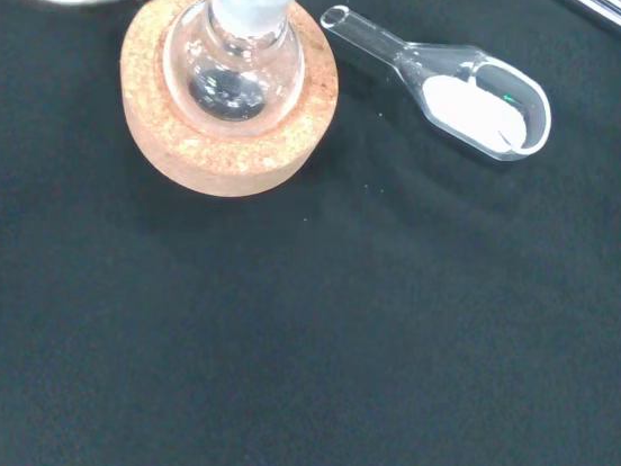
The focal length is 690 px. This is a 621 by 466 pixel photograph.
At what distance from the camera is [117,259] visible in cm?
25.3

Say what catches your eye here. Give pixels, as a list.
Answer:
- glass scoop [459, 86]

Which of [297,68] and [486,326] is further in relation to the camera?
[486,326]

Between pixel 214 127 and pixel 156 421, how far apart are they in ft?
0.346

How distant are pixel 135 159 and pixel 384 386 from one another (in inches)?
5.09

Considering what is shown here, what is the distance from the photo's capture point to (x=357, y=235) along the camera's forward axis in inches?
10.95

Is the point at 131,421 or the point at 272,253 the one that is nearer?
the point at 131,421

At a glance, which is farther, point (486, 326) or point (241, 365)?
point (486, 326)

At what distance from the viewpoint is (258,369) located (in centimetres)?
25.6

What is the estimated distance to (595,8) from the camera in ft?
1.104

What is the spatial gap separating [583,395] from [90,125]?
22.5 centimetres

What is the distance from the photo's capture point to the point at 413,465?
261 mm

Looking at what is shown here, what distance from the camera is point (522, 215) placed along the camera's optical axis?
0.982 feet

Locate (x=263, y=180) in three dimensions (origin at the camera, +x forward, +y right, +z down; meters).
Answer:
(0.256, -0.017, -0.020)

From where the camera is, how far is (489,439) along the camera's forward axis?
27.1cm

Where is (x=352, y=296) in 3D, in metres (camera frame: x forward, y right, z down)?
(0.271, 0.017, 0.025)

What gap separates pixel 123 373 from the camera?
0.800 feet

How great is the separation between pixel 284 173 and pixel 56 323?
0.097 meters
